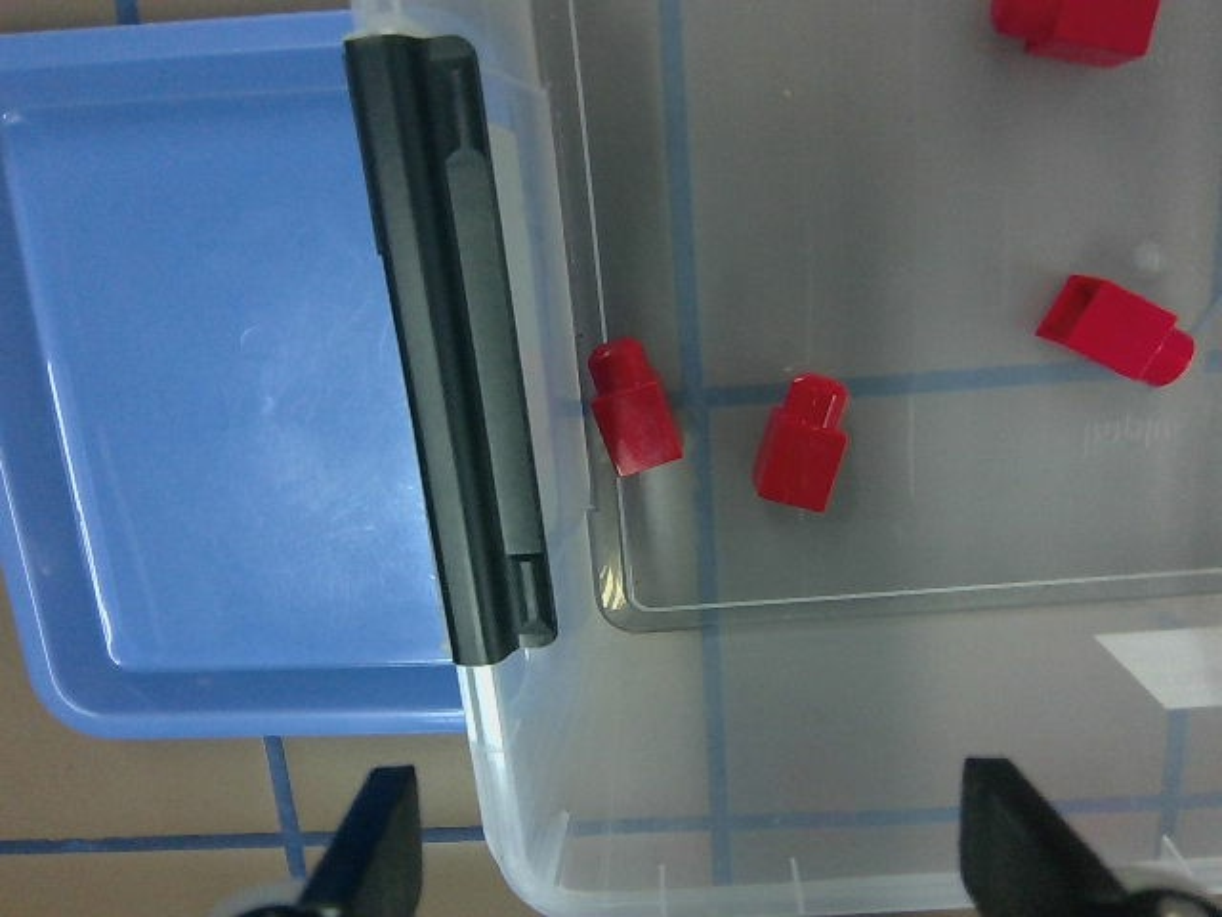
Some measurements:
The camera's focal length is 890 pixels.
Query: How wide should I open the fingers to get around the red block at pixel 804,444? I need it in cm. Leave out the unit.
Result: 3.5
Query: I'd like the distance from the camera to the red block at pixel 804,444. I need it in cm. Leave out the unit.
Result: 38.4
Query: What would a ruler say the red block at pixel 804,444 is, lengthwise? I need it in cm. Leave out the unit.
Result: 5.7
